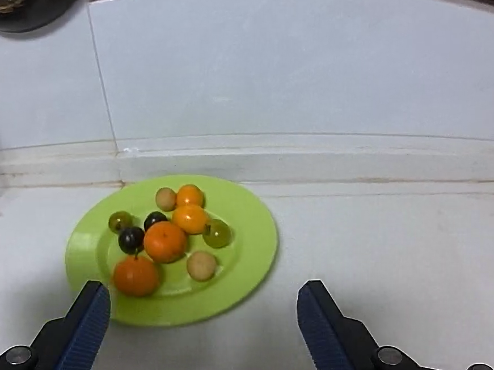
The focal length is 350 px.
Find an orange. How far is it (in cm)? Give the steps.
Pixel: (165, 240)
Edges: (143, 242), (187, 242)
Apparent span = 187 - 143 = 44 px
True span ≈ 4.3 cm
Depth = focal length * true span / apparent span = 350 * 4.3 / 44 = 34.2 cm
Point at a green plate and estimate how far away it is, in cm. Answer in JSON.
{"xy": [181, 301], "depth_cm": 29.7}
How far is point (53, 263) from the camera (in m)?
0.364
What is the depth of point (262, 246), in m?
0.336
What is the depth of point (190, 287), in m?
0.319
